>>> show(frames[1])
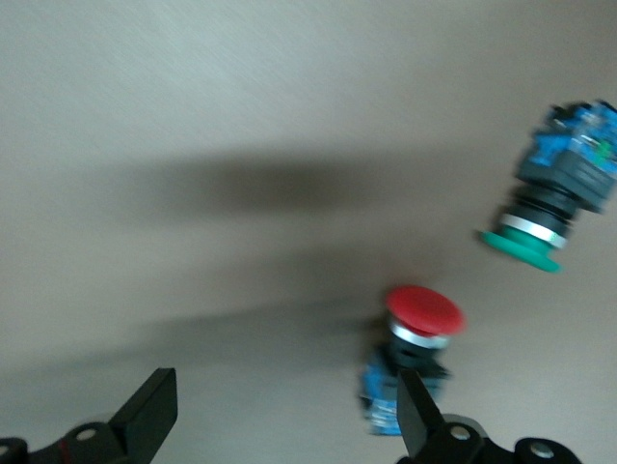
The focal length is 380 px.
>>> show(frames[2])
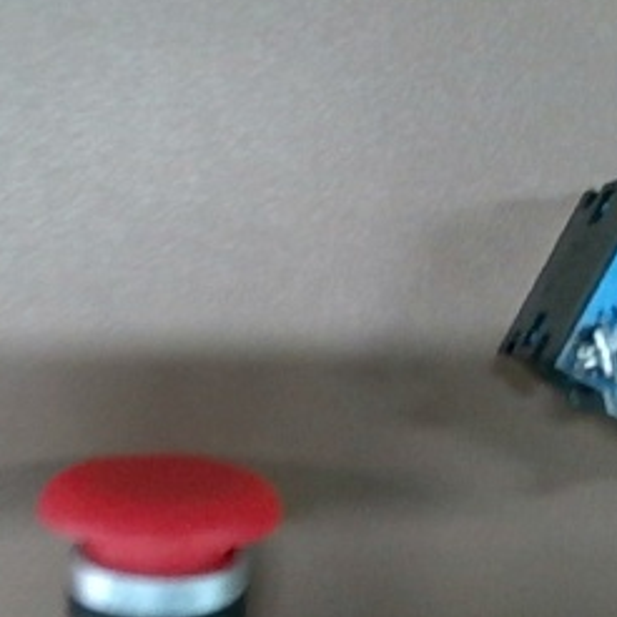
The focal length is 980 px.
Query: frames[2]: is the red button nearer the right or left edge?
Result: Left
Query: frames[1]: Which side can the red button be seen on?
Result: Right
